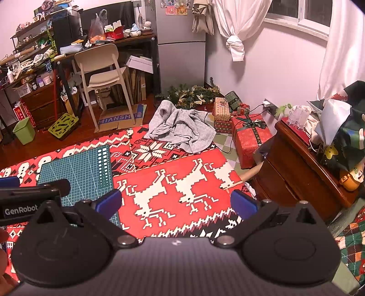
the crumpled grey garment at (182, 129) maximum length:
10 inches
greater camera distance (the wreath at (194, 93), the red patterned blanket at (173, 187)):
the wreath
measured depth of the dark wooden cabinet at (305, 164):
22 inches
